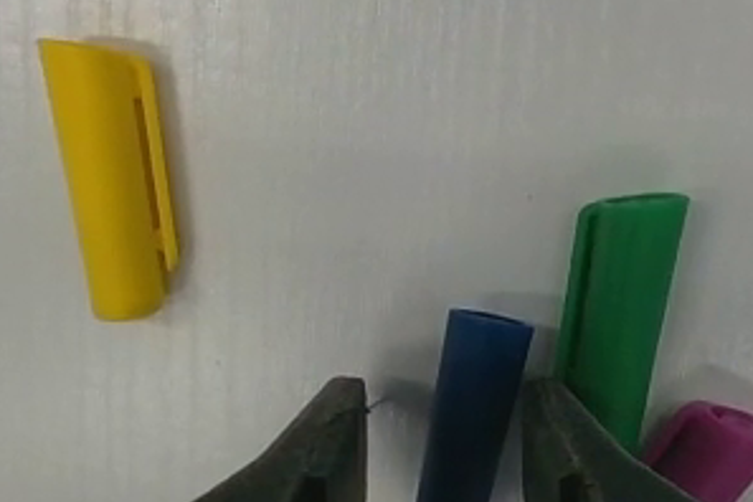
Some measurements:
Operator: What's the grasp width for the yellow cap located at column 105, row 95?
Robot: Around 1.4 cm, I'd say.
